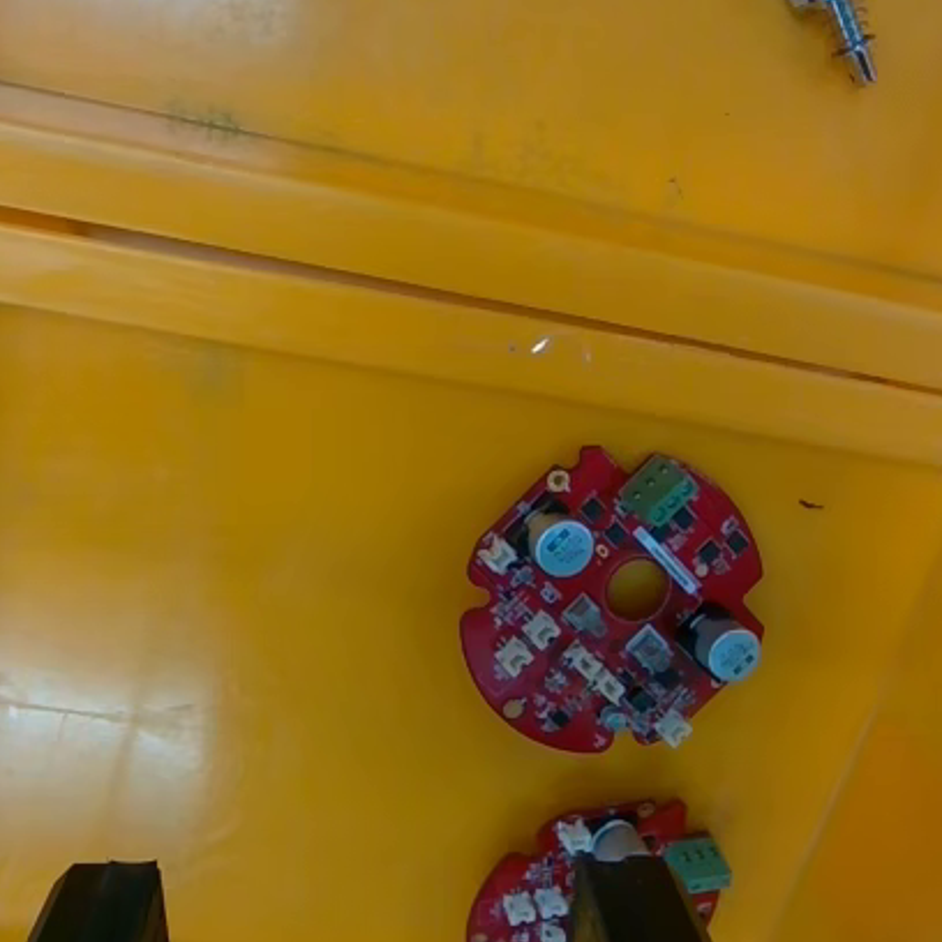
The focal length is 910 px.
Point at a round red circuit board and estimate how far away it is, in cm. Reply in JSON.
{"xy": [546, 638], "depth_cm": 26.0}
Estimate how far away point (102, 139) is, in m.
0.16
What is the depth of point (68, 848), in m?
0.30
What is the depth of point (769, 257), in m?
0.23
